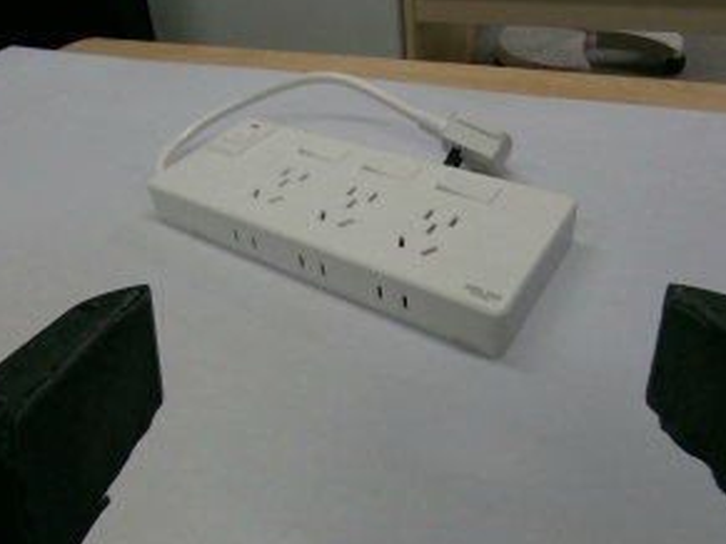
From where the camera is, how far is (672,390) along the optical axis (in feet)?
0.289

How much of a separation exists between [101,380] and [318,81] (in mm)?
297

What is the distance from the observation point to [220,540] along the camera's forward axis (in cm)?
17.1

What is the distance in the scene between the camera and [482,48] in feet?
6.605

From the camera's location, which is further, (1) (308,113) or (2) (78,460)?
(1) (308,113)

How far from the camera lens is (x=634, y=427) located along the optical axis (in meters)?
0.186

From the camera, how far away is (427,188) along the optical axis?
10.50 inches

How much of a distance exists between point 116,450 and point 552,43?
77.99 inches

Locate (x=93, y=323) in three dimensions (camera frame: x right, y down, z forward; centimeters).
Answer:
(-3.9, 0.7, 7.7)

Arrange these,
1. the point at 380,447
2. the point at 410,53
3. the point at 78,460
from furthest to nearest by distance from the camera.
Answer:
the point at 410,53 → the point at 380,447 → the point at 78,460

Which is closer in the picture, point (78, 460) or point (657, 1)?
point (78, 460)

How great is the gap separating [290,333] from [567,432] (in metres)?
0.117

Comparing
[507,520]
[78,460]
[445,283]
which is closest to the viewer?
[78,460]

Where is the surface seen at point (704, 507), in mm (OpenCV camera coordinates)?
(103, 71, 165)

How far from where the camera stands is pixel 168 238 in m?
0.301

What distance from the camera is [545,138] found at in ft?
1.116

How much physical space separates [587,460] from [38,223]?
0.323m

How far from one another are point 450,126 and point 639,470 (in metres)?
0.188

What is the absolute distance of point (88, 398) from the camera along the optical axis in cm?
7.1

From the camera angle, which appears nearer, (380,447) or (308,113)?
(380,447)

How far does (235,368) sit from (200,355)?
1.9 cm

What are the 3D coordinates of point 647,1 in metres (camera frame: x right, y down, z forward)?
(0.650, -0.620, 1.238)

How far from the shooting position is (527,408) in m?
0.197
